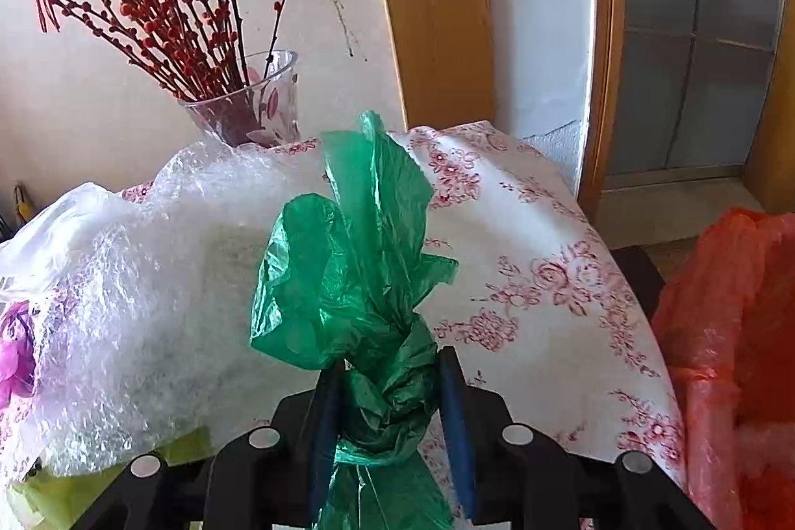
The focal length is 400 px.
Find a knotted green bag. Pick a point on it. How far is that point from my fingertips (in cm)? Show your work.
Where the fingertips would meet: pixel (394, 370), depth ≈ 12.9 cm
Knotted green bag: pixel (347, 273), depth ≈ 11.0 cm
Ahead = object depth − fingertip depth = 11.0 − 12.9 = -1.9 cm
Right of the fingertips ≈ -1.3 cm
Down from the fingertips ≈ -3.3 cm
Distance = √(ahead² + right² + down²) = √((-1.9)² + (-1.3)² + (-3.3)²) = 4.0 cm
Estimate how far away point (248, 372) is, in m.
0.159
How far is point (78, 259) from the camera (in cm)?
15.5
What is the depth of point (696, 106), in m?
0.942
